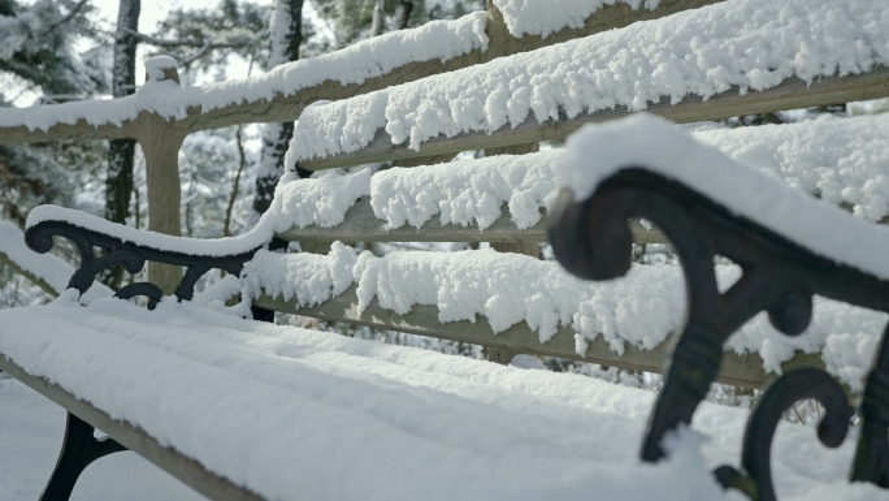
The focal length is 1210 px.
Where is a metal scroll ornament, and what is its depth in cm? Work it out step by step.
Pixel: (129, 260)
Endpoints: (25, 242), (280, 245)
Apparent span = √((280 − 25)² + (245 − 242)²) = 255 px
Physical span ≈ 47.0 cm
Distance = focal length × physical span ÷ apparent span = 1210 × 47.0 ÷ 255 = 223.0 cm
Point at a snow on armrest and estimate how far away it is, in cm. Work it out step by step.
Pixel: (147, 237)
Endpoints: (27, 216), (267, 242)
Apparent span = √((267 − 27)² + (242 − 216)²) = 241 px
Physical span ≈ 44.3 cm
Distance = focal length × physical span ÷ apparent span = 1210 × 44.3 ÷ 241 = 222.4 cm
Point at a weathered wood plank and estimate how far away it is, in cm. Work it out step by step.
Pixel: (527, 337)
Endpoints: (257, 302), (823, 365)
Apparent span = √((823 − 257)² + (365 − 302)²) = 569 px
Physical span ≈ 83.9 cm
Distance = focal length × physical span ÷ apparent span = 1210 × 83.9 ÷ 569 = 178.4 cm
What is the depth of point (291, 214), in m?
2.314
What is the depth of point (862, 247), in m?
1.205
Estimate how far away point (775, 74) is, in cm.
156.2
